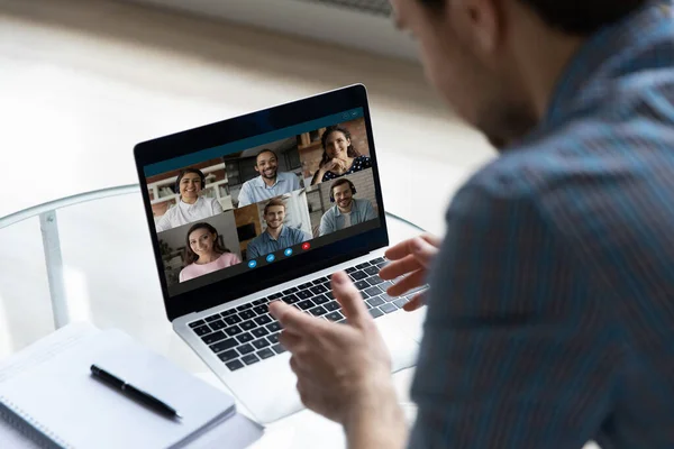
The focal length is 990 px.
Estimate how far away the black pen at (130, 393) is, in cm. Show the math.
Edge pixels: (90, 369), (180, 417)
Real size parallel to the image plane ≈ 11.5 cm
Size in the image = √((180 − 90)² + (417 − 369)²) = 102 px
Depth = focal length × real size / size in the image = 990 × 11.5 / 102 = 111.6 cm
